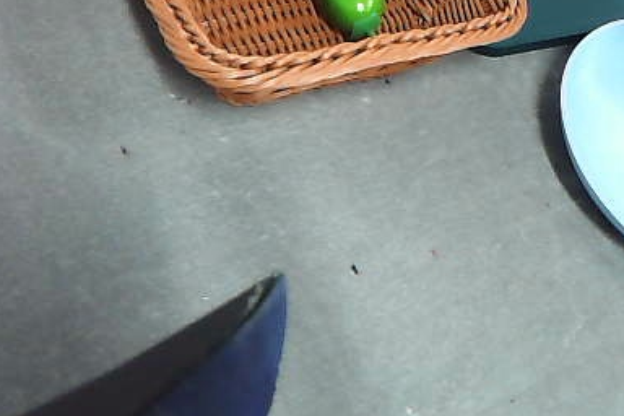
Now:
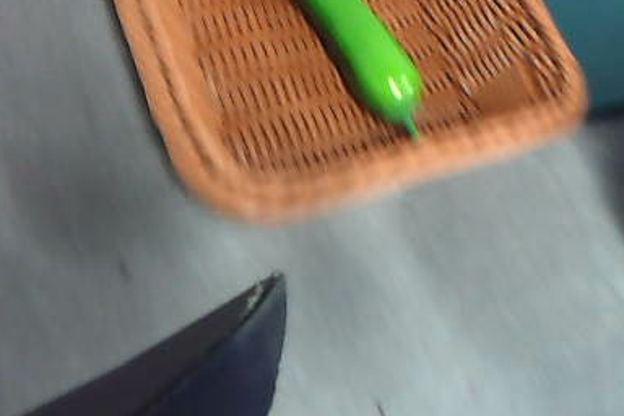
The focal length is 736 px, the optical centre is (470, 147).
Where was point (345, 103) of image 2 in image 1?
[316, 23]
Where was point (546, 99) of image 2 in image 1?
[493, 12]
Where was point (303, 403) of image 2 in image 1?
[283, 262]
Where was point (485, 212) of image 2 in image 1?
[445, 118]
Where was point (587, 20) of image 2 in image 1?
out of view
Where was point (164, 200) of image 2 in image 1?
[159, 99]
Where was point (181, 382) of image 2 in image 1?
on the gripper
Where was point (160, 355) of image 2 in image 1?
on the gripper
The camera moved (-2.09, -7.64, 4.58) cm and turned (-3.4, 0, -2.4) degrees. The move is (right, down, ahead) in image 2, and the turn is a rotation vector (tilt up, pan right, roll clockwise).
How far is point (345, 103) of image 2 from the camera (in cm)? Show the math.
In image 1: (316, 23)
Lens distortion: small
Corrected for the turn = (316, 23) rotated by (3.4, 0, 2.4) degrees = (320, -29)
Disparity in y = -29 − 103 = -132 px
Pixels from centre = -29 − 147 = -176 px
Depth = (focal length × move down − pixels from centre × move ahead) / disparity = (736 × (-7.64) − (-176) × 4.58) / (-132) = (-5623.04 − (-806.08)) / (-132) = -4816.96 / (-132) = 36.5 cm
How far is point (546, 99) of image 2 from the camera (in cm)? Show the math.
In image 1: (493, 12)
Lens distortion: small
Corrected for the turn = (493, 12) rotated by (3.4, 0, 2.4) degrees = (500, -33)
Disparity in y = -33 − 99 = -132 px
Pixels from centre = -33 − 147 = -180 px
Depth = (focal length × move down − pixels from centre × move ahead) / disparity = (736 × (-7.64) − (-180) × 4.58) / (-132) = (-5623.04 − (-824.4)) / (-132) = -4798.64 / (-132) = 36.4 cm
